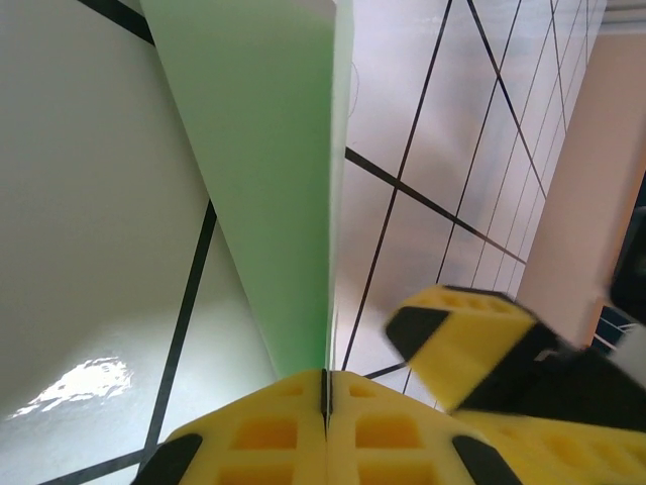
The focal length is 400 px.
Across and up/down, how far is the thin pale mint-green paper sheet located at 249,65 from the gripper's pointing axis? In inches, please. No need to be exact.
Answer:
1 in to the left, then 3 in up
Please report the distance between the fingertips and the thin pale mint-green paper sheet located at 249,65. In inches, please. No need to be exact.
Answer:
around 3 in
